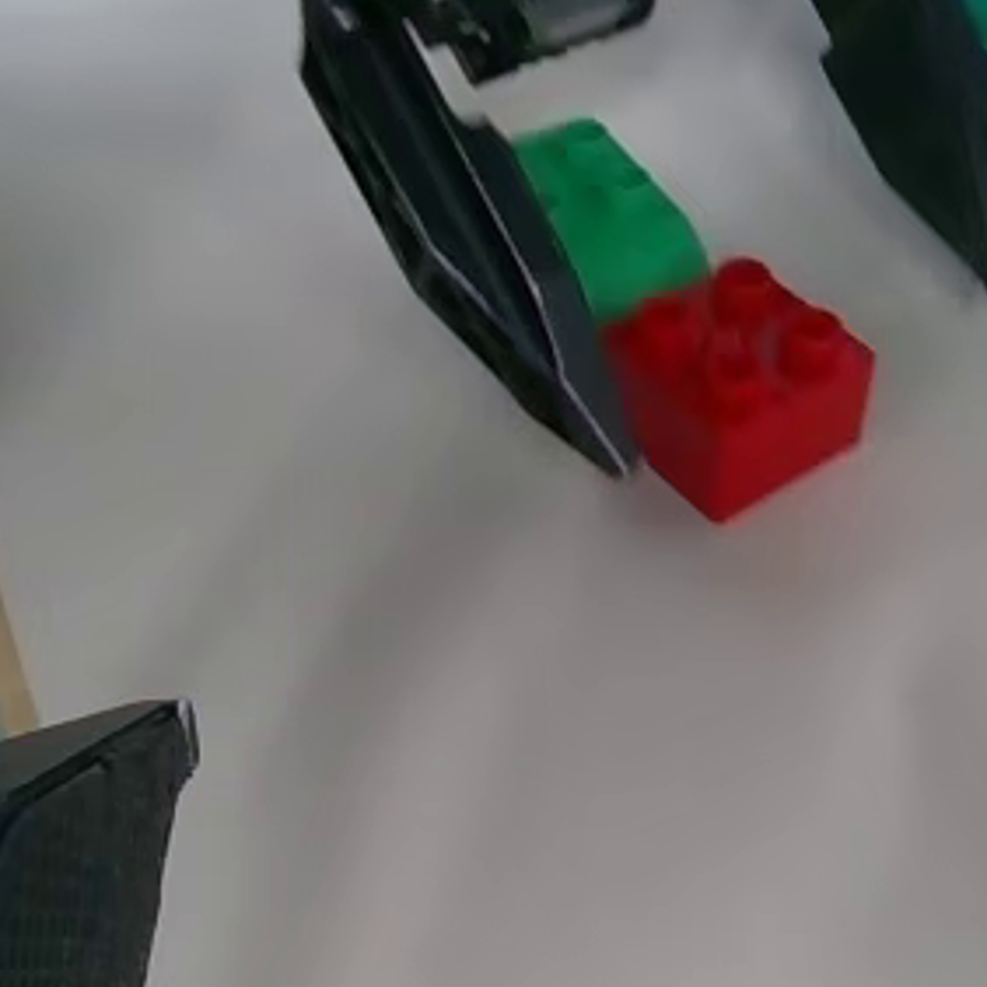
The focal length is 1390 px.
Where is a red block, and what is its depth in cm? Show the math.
Position in the image: (743, 379)
Edges: (688, 287), (798, 474)
Size in the image = √((798 - 688)² + (474 - 287)²) = 217 px
Real size ≈ 3.5 cm
Depth = focal length × real size / size in the image = 1390 × 3.5 / 217 = 22.4 cm
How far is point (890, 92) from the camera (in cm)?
23.3
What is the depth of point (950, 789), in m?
0.186
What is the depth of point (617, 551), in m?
0.214
